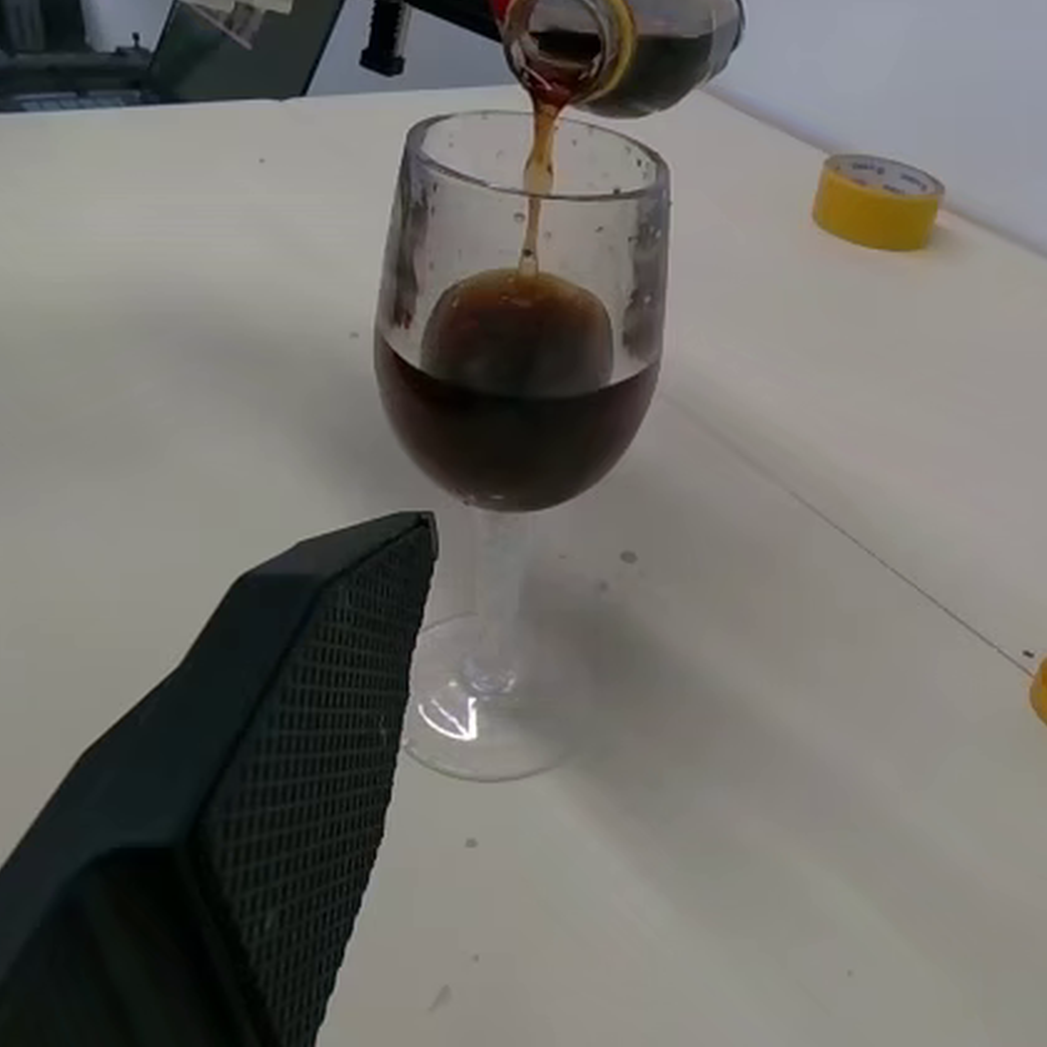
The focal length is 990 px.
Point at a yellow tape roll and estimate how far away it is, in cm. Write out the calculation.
Pixel: (876, 195)
Edge pixels: (819, 186), (936, 220)
Apparent span = sqrt((936 - 819)**2 + (220 - 186)**2) = 122 px
Actual span ~ 8.4 cm
Distance = focal length * actual span / apparent span = 990 * 8.4 / 122 = 68.2 cm
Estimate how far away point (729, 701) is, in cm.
32.1
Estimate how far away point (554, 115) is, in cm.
23.6
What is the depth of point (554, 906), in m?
0.26
